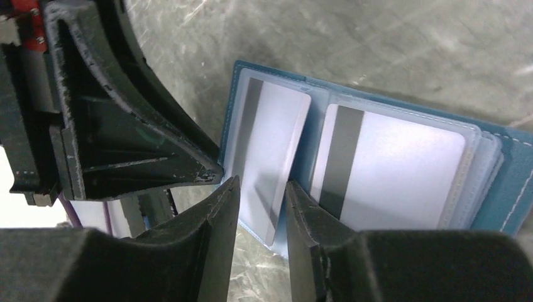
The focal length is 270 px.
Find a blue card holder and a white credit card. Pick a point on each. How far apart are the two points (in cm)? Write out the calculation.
Blue card holder: at (506, 207), depth ≈ 9.1 cm
White credit card: at (389, 157), depth ≈ 10.4 cm
Offset across the image ≈ 3.8 cm
Depth offset = 10.4 − 9.1 = 1.3 cm
Straight-line distance = √(offset across the image² + depth offset²) = √(3.8² + 1.3²) = 4.0 cm
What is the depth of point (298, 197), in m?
0.109
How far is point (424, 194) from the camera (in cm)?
9.6
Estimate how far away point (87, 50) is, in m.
0.105
